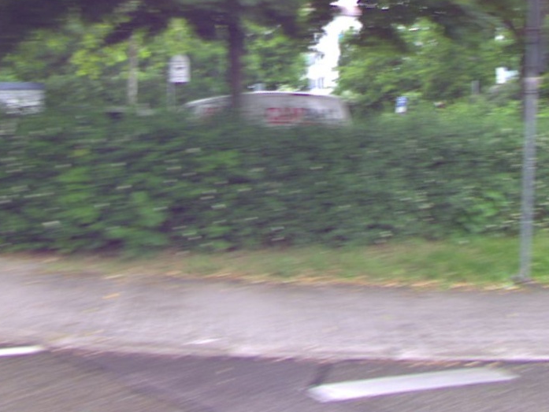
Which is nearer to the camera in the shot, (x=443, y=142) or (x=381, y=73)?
(x=443, y=142)

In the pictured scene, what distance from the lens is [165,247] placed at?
27.3 ft

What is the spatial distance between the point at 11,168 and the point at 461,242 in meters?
5.43

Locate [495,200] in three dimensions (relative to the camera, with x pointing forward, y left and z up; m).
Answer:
(10.23, -2.69, 0.09)

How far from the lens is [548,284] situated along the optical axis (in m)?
8.49

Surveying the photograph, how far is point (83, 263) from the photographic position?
7.73 meters

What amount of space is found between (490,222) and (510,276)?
183cm

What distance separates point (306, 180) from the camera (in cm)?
885

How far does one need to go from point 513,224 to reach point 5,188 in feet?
21.6

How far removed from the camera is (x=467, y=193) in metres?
9.88

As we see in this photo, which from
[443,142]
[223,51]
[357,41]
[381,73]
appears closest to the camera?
[443,142]

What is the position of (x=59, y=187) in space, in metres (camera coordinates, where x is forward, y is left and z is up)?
(7.76, 2.19, 0.17)

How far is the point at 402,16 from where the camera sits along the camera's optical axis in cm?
1119

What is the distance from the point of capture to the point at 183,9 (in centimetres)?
828

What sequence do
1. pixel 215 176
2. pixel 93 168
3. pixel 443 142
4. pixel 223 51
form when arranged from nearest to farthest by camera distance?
pixel 93 168
pixel 215 176
pixel 443 142
pixel 223 51

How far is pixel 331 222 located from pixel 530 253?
233 centimetres

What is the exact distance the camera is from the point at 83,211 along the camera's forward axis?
774cm

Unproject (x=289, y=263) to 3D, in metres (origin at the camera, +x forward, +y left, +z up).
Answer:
(8.14, -0.13, -0.56)

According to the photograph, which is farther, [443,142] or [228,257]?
[443,142]

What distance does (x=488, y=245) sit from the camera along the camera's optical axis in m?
9.54

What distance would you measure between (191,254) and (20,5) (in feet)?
10.0

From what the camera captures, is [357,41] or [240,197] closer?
[240,197]

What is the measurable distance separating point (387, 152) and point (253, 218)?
182 cm
